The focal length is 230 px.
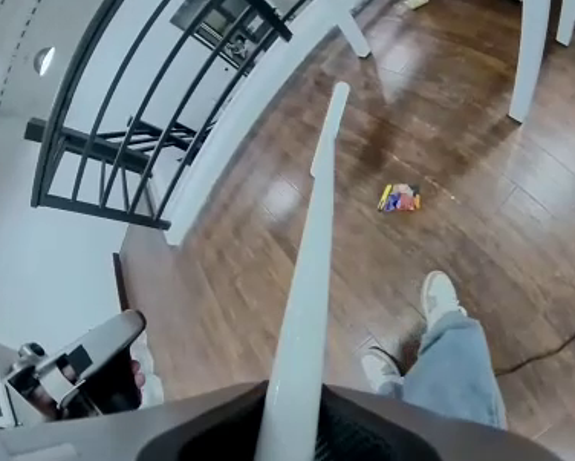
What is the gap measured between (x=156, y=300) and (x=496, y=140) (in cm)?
228.0

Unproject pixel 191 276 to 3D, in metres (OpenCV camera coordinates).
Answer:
(-0.627, 0.286, 1.434)

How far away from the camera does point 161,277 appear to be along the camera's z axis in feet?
5.697

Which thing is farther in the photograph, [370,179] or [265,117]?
[265,117]

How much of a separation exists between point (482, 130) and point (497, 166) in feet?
0.453

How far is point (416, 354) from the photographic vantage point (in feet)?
1.932

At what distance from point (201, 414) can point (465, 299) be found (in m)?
0.748

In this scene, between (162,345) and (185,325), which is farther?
(162,345)

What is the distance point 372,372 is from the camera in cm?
64.1

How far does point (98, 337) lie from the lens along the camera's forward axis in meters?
0.156

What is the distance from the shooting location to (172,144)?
3.403 meters

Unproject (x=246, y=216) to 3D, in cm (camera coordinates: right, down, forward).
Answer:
(-21.1, -7.4, 120.8)

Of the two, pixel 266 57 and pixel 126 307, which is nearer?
pixel 266 57

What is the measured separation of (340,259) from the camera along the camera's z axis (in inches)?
32.77

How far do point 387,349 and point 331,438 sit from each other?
717mm

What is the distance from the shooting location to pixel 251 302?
1060 mm

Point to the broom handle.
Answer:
[312,267]

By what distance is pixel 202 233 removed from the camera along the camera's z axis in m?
1.446
